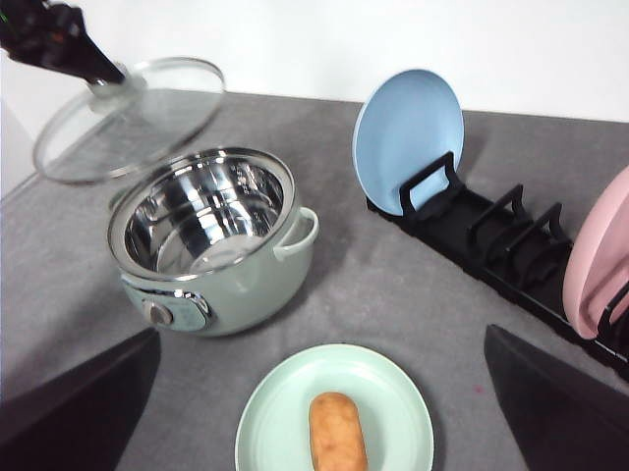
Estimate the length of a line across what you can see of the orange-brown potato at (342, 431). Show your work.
Actual size ~ 4.9 cm
Edges: (310, 431), (361, 431)
Size in the image = 361 - 310 = 51 px
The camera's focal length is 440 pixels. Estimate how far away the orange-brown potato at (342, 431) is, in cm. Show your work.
Depth = focal length * actual size / size in the image = 440 * 4.9 / 51 = 42.3 cm
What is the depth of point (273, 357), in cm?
54.8
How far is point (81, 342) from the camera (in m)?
0.610
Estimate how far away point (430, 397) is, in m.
0.484
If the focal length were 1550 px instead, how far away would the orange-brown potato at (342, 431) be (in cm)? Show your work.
Depth = focal length * actual size / size in the image = 1550 * 4.9 / 51 = 148.9 cm
